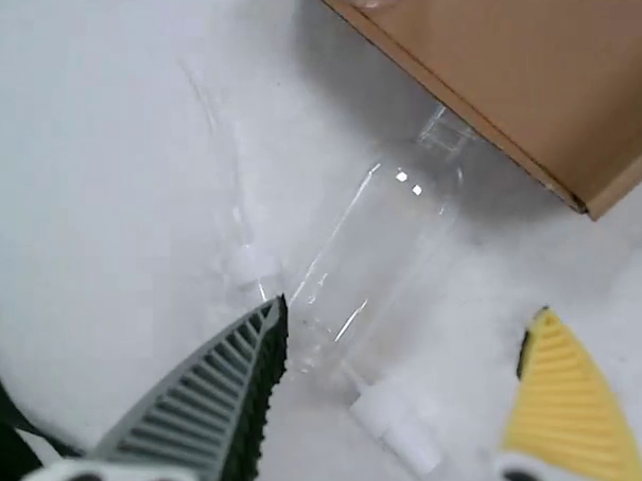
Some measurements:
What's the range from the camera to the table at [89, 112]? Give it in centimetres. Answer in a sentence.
In camera coordinates, the table at [89, 112] has a depth of 27.4 cm.
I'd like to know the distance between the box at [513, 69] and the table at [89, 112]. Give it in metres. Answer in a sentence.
Taking depth into account, the box at [513, 69] and the table at [89, 112] are 0.224 m apart.
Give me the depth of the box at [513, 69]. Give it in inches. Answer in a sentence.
The camera sees the box at [513, 69] at a depth of 6.8 in.
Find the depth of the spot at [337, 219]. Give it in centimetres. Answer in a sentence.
The spot at [337, 219] appears at a camera distance of 21.1 cm.
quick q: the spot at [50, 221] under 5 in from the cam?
no
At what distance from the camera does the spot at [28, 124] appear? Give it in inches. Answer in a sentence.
Along the camera's viewing axis, the spot at [28, 124] is 11.8 in out.
